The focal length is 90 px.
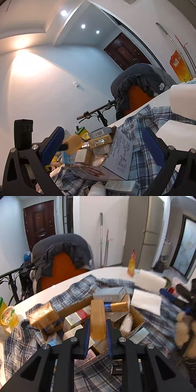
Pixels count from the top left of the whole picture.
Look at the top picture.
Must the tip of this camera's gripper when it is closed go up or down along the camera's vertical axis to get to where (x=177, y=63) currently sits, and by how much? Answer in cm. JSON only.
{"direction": "up", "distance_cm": 15.5}

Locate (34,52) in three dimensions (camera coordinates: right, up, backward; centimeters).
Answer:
(-117.8, 85.5, -126.0)

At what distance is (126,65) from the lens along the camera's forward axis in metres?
3.727

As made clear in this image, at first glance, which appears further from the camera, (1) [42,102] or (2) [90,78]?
(2) [90,78]

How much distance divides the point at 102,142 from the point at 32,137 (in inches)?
35.53

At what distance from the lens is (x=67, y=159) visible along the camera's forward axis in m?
0.257

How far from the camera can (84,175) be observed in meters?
0.223

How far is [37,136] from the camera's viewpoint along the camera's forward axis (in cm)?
75.2

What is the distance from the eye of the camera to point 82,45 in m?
2.690

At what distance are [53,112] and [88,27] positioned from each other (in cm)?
239.4

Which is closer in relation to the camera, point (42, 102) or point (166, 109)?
point (166, 109)

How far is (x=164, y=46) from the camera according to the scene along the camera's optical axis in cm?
89.7

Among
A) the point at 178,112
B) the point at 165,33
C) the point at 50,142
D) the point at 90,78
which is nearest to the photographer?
the point at 50,142

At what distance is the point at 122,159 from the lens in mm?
184

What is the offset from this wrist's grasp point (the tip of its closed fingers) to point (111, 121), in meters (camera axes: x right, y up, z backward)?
(0.229, -0.369, -1.480)

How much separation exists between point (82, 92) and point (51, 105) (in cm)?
62.2

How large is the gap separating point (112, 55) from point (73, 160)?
4.171 meters

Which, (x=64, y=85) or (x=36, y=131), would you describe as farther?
(x=64, y=85)

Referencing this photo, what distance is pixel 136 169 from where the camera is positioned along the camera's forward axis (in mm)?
164

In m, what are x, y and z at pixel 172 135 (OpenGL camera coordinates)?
(0.154, -0.078, -0.134)

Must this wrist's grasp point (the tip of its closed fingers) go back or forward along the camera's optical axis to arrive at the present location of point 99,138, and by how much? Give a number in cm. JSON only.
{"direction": "forward", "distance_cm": 7.0}

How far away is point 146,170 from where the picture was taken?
0.465ft

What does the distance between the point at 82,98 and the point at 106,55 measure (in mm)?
2914

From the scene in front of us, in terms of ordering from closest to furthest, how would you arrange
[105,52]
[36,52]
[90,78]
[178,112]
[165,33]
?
[178,112]
[165,33]
[36,52]
[90,78]
[105,52]

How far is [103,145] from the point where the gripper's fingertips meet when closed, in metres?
0.094

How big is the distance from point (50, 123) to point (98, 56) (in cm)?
271.7

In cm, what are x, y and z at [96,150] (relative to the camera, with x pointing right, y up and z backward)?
(-0.4, -13.1, -20.5)
